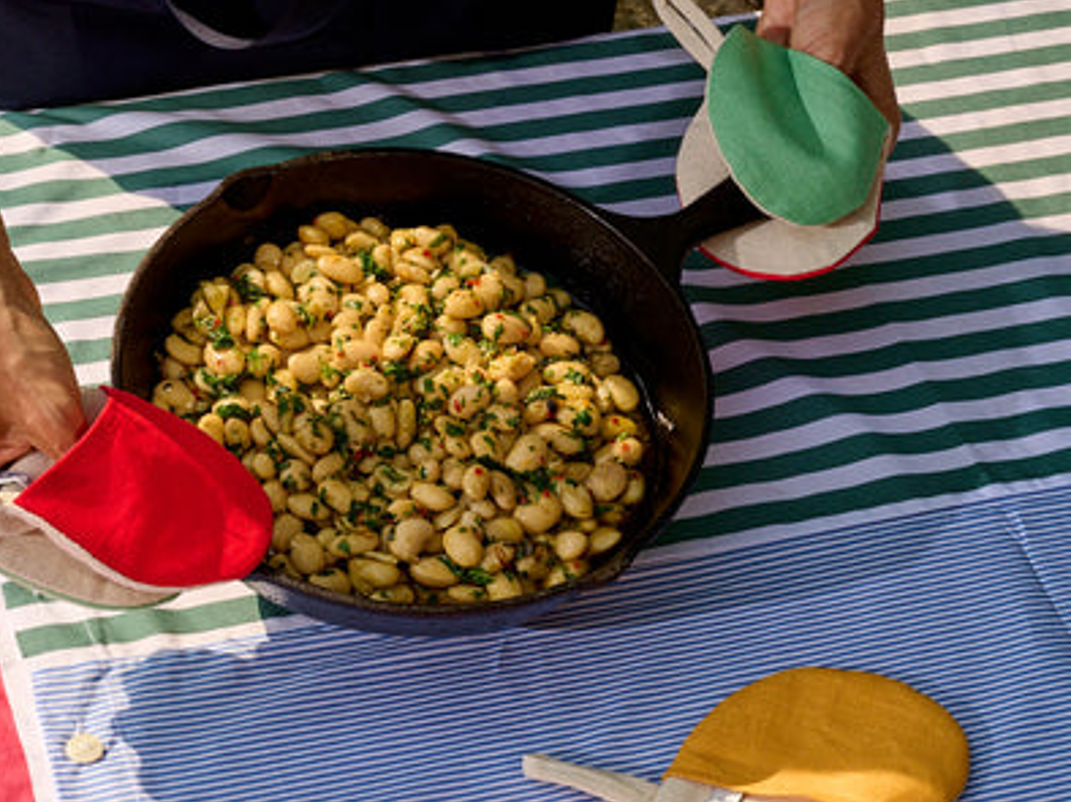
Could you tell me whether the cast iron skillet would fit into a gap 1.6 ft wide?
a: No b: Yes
b
